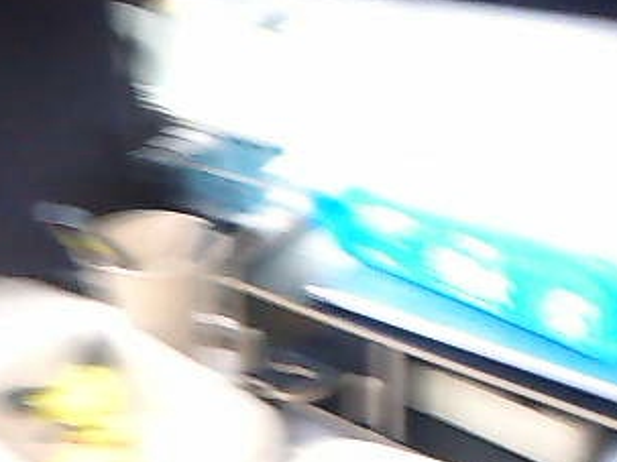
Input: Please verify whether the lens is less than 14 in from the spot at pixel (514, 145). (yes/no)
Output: No
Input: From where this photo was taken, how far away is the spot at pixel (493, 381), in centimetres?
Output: 43 cm or so.
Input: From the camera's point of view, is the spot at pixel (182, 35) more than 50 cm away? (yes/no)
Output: Yes
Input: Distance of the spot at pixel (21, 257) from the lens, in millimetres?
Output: I'd estimate 641 mm.
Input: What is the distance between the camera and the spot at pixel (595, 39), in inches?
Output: That's 16 in.
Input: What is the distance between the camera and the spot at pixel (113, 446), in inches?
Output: 21 in, roughly.
